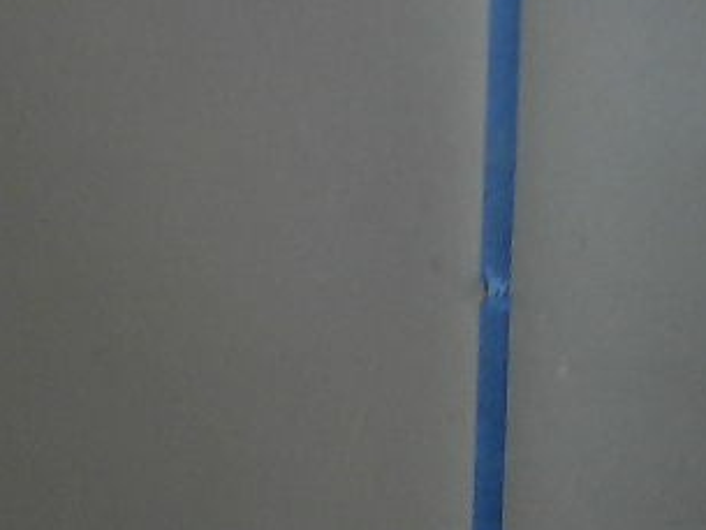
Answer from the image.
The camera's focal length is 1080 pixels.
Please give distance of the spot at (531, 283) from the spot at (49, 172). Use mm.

154mm.

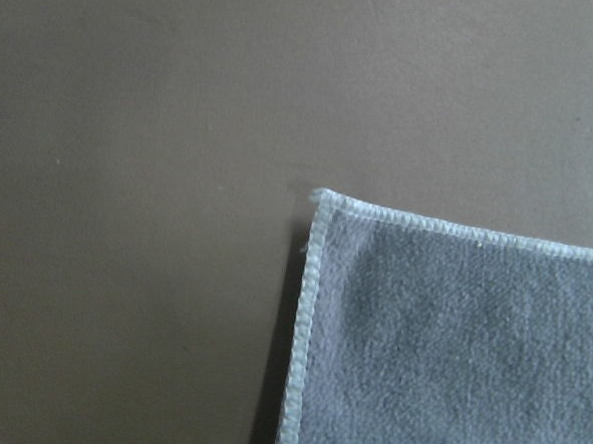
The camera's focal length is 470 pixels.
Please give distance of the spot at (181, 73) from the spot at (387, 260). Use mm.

108mm.

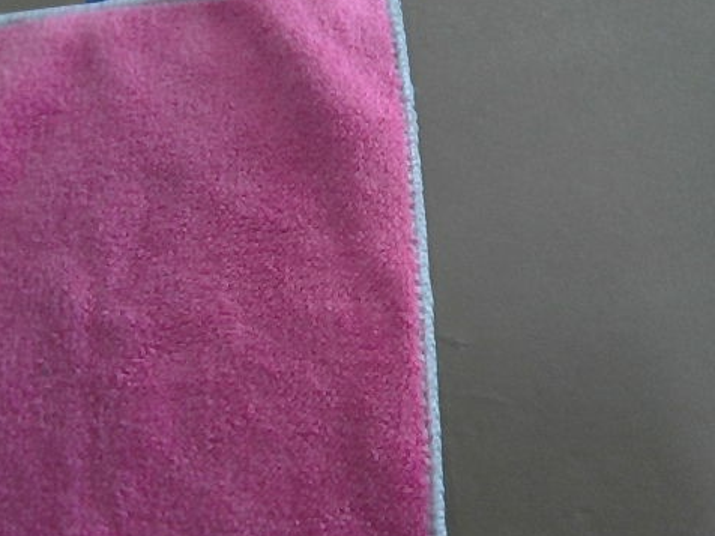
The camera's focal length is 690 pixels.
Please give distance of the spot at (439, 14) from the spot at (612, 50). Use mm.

59mm.

